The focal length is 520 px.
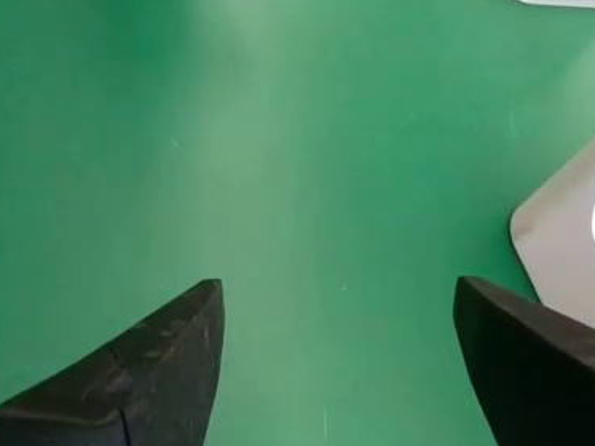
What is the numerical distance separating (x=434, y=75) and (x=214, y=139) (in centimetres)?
15.5

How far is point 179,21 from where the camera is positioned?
12.03 inches

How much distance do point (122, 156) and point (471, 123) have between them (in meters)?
0.211

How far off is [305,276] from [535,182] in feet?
0.536

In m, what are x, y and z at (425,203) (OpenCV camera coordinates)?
(0.072, -0.011, 0.295)

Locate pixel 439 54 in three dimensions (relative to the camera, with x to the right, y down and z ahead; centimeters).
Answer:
(9.4, -11.2, 34.7)

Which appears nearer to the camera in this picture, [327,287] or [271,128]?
[327,287]

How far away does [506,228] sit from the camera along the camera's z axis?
301 millimetres

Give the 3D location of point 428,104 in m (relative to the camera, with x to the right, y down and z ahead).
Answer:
(0.082, -0.074, 0.326)

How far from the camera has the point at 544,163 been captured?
0.329m

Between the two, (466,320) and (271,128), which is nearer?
(466,320)

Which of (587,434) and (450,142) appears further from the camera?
(450,142)

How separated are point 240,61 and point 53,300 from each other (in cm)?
16.8

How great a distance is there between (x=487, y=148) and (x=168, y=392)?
0.961 ft

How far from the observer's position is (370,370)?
24.7cm

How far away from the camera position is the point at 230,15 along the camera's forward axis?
31.7cm

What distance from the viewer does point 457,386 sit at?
10.02 inches

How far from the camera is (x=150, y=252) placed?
0.800 ft

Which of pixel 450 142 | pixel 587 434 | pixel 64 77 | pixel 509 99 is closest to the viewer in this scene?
pixel 587 434

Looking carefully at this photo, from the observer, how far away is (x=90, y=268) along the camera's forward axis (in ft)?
0.767

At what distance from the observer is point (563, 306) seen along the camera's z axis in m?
0.267

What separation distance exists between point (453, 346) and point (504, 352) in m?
0.186

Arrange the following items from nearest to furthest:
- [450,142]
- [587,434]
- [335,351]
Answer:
[587,434], [335,351], [450,142]
